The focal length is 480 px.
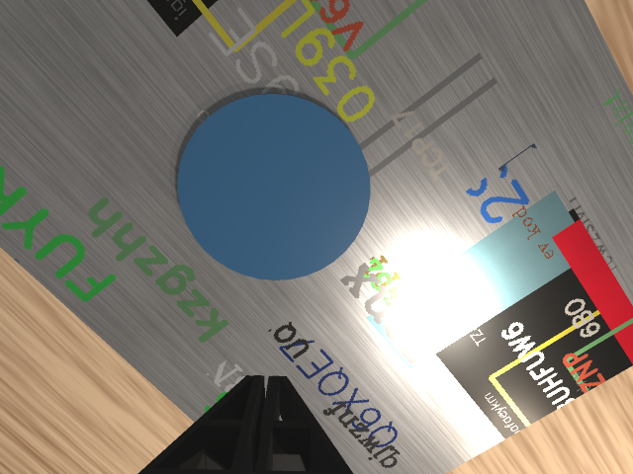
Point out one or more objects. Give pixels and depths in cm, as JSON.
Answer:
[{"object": "coaster", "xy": [274, 187], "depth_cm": 25.1}]

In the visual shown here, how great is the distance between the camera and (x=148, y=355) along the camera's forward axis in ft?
0.951

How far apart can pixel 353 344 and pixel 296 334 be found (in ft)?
0.117

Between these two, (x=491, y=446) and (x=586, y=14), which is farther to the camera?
(x=491, y=446)

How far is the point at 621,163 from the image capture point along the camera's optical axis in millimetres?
256

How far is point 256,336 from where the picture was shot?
0.287 metres

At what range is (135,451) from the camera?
12.44 inches

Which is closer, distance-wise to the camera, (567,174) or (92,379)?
(567,174)

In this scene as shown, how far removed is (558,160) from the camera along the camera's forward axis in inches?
10.03

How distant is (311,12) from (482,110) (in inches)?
3.88

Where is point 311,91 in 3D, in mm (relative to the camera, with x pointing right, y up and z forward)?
(-3, 73, 239)

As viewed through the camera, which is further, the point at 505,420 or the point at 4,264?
the point at 505,420

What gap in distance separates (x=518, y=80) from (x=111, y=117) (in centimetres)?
20.6

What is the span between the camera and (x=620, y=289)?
0.283m

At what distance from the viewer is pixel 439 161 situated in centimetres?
25.3

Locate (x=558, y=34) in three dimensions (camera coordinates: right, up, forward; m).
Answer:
(0.118, 0.099, 0.233)

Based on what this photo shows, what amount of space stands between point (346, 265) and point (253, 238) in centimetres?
5.5

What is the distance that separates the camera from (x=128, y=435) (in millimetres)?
311
